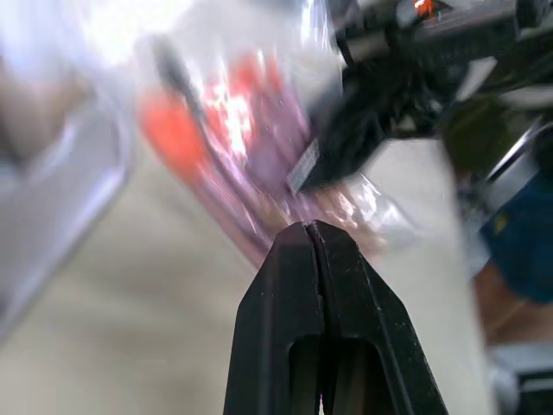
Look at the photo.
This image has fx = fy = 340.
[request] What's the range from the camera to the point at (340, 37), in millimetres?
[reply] 152
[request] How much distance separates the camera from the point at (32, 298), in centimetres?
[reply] 16.0
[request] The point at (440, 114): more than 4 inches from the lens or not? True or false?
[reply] True
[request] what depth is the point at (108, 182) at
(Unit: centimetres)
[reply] 19.6
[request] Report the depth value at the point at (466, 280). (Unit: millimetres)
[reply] 280
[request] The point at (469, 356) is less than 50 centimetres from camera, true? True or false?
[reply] True
